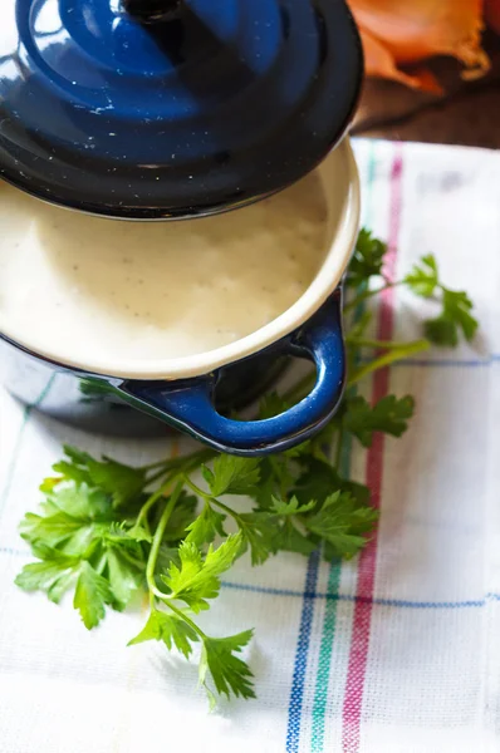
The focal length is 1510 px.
What's the depth to the parsley sprig near (228, 498)? Use a full sentence.
From where the picture was taken, the parsley sprig near (228, 498) is about 448 millimeters away.
Camera distance of the parsley stem near (160, 535)? Use a full sentence.
Judging by eye, the parsley stem near (160, 535) is 417 millimeters from the camera.
Estimate the distance between the camera and the pot handle near (268, 431). Use a full sentence.
Seen from the camera, the pot handle near (268, 431) lies at a depth of 388 millimeters.
camera to the surface at (439, 498) distance pls
Use a full sentence.
Relative to the camera, the surface at (439, 498) sits at a depth of 453 millimeters.
Estimate how far from the lens the surface at (141, 284) is. Use a full sentence.
In this image, the depth of the surface at (141, 284) is roughly 427 millimeters.
Depth estimate for the surface at (234, 477), please. Use a full sentence.
The distance from the camera to the surface at (234, 477) is 408 millimeters.
What's the camera depth reading for the surface at (271, 387)? Use a full sentence.
From the viewpoint of this photo, the surface at (271, 387) is 466 millimeters away.
How much is the distance from the parsley stem near (160, 535) to the parsley sprig near (228, 498)? Use a full sentence.
The distance separating the parsley stem near (160, 535) and the parsley sprig near (228, 498) is roughly 36 millimeters.
